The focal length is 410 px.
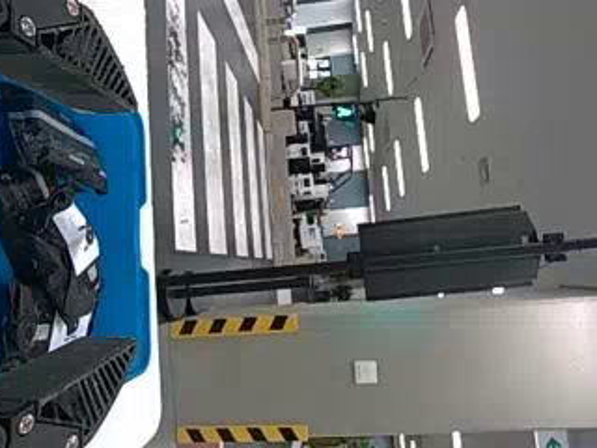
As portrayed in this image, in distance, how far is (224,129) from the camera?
13.719 feet

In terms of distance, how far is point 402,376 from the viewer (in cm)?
232.4

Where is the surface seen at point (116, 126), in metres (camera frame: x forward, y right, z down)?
(0.494, -0.227, -0.122)

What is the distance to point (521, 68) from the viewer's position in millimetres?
3359

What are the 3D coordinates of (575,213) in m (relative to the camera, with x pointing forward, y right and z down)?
(2.814, 1.885, -0.070)

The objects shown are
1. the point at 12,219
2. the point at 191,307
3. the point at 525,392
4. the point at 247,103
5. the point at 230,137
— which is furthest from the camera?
the point at 247,103

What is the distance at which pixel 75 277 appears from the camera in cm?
37.1

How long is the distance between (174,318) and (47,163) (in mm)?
2293

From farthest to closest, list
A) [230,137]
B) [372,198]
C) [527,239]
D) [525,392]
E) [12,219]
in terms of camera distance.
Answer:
[372,198], [230,137], [525,392], [527,239], [12,219]

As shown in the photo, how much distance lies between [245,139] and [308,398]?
3.607 meters

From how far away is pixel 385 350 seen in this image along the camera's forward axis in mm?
2350

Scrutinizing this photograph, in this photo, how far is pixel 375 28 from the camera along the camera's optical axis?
661.3 centimetres

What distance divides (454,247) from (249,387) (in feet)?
4.792

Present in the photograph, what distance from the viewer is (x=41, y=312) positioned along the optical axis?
36.4 centimetres

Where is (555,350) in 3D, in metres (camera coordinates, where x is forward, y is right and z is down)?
(2.265, 1.406, 0.693)

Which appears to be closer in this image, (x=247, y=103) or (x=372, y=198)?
(x=247, y=103)

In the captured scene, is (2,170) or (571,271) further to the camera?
(571,271)

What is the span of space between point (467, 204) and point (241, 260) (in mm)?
2782

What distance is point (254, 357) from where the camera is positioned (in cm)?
241.2

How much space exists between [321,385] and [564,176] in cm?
222.7

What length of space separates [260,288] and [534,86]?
2.634 m

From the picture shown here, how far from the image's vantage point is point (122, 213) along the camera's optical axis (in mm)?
489

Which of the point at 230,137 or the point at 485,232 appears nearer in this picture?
the point at 485,232
